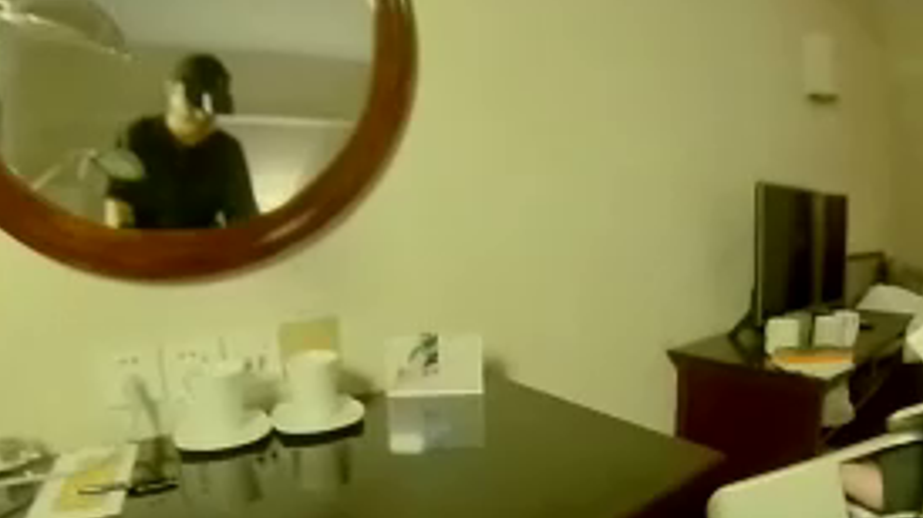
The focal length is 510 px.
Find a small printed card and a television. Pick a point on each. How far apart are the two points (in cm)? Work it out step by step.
Small printed card: pixel (432, 364), depth ≈ 89.2 cm
Television: pixel (800, 227), depth ≈ 152.3 cm
Offset across the image ≈ 116.3 cm
Depth offset = 152.3 - 89.2 = 63.1 cm
Straight-line distance = √(offset across the image² + depth offset²) = √(116.3² + 63.1²) = 132.3 cm
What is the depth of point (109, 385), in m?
0.656
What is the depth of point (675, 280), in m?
1.426
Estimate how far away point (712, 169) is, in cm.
149.1
